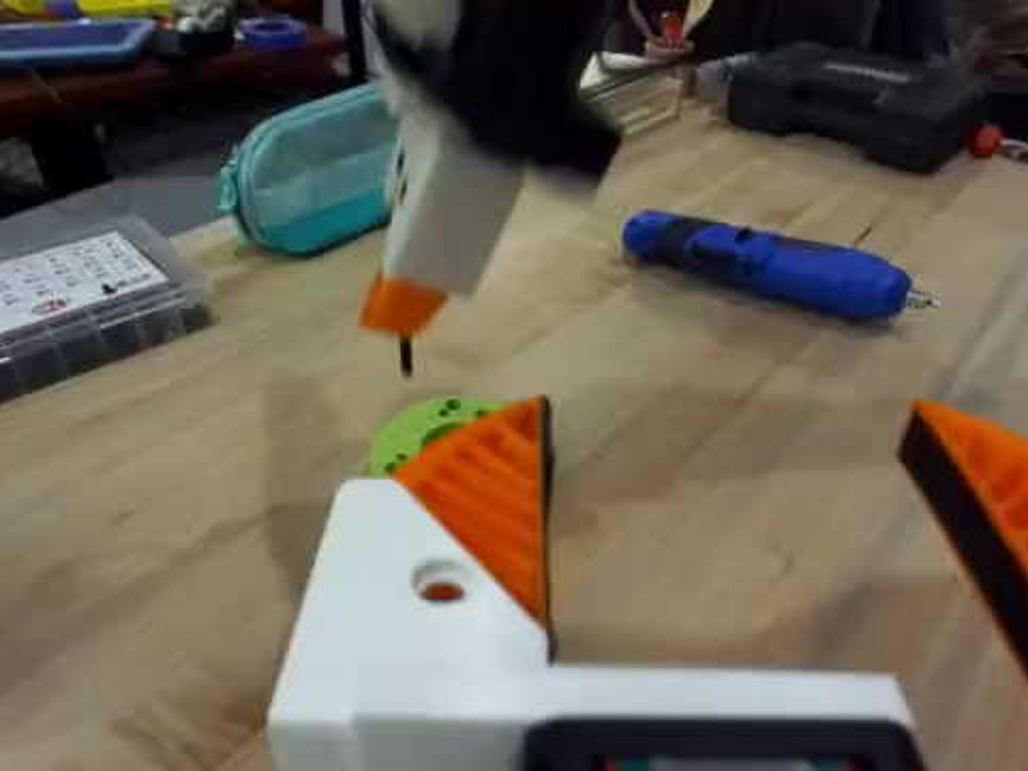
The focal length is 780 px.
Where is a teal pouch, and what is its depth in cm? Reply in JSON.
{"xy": [311, 172], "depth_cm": 60.0}
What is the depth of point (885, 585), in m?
0.366
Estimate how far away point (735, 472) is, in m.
0.425
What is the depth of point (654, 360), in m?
0.507
